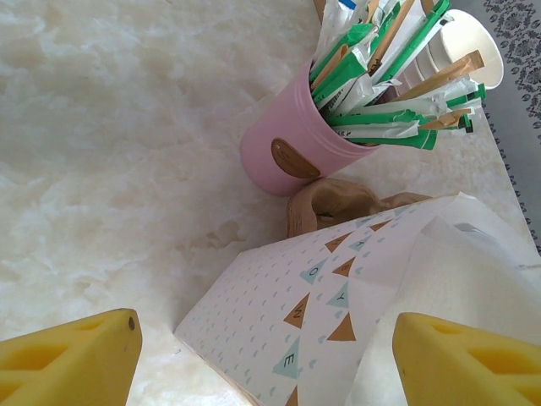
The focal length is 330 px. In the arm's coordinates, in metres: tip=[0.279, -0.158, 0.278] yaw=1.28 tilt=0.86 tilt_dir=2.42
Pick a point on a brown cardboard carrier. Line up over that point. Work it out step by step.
Brown cardboard carrier: at (338, 203)
Going straight down, the gripper lands at: (148, 314)
Gap right in the image ≈ 0.181 m
Gap up in the image ≈ 0.119 m
Image right, in the arm's axes = (cos(yaw), sin(yaw)) = (cos(1.28), sin(1.28)) = (0.287, 0.958)
Image up, in the arm's axes = (-sin(yaw), cos(yaw)) = (-0.958, 0.287)
Move = gap right × image right + gap up × image up = 0.181 × (0.287, 0.958) + 0.119 × (-0.958, 0.287) = (-0.062, 0.208) m
Goal = tip + move = (0.279, -0.158) + (-0.062, 0.208) = (0.217, 0.050) m
Distance to move = √((-0.062)² + 0.208²) = 0.217 m
Already lined up (within 0.02 m)? 0.217 ≥ 0.02, so no
